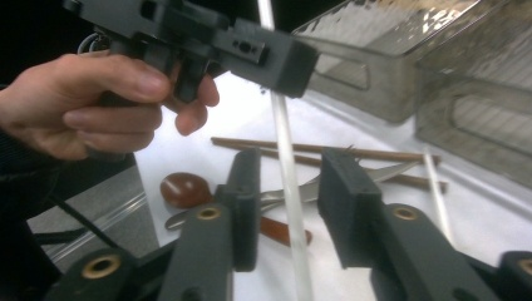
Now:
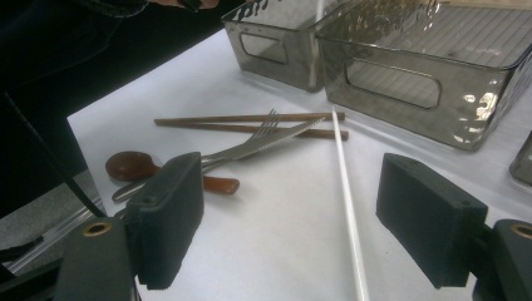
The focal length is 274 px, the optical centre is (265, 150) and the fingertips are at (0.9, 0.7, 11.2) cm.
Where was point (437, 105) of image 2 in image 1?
out of view
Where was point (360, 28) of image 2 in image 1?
[464, 54]
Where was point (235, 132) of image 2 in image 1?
[302, 164]
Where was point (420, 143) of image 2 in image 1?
out of view
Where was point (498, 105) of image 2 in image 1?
out of view
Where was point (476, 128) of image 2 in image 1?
out of view
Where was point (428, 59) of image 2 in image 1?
out of view
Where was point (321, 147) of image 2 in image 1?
[412, 199]
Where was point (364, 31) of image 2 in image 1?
[467, 58]
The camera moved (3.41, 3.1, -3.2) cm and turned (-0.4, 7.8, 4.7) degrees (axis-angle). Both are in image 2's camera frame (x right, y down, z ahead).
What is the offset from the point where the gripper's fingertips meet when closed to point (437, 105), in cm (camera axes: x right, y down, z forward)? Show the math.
Match in image 1: out of view, so can't triangulate
Estimated depth ≈ 20.6 cm
Right of the camera = (x − centre x) × depth / focal length = (437 − 265) × 20.6 / 274 = 12.9 cm
Down from the camera = (y − centre y) × depth / focal length = (105 − 150) × 20.6 / 274 = -3.4 cm
Offset = (right, down, depth) − fingertips = (12.9, -3.4, 20.6) − (0.9, 0.7, 11.2) = (12.0, -4.1, 9.4) cm
Between the fingers? no
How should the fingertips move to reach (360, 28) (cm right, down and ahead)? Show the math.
Match in image 1: (464, 54)
Lens distortion: small
Corrected for the turn = (464, 54) rotated by (0.4, -7.8, -4.7) degrees = (405, 46)
Parallax in x = 405 − 360 = 45 px
Pixels from centre = 405 − 265 = 140 px
Depth = (focal length × move right − pixels from centre × move ahead) / parallax = (274 × 3.41 − 140 × (-3.2)) / 45 = (934.34 − (-448)) / 45 = 1382.34 / 45 = 30.7 cm
Right of the camera ≈ 10.7 cm
Down from the camera ≈ -13.9 cm
Offset = (right, down, depth) − fingertips = (10.7, -13.9, 30.7) − (0.9, 0.7, 11.2) = (9.8, -14.6, 19.5) cm
Between the fingers? no
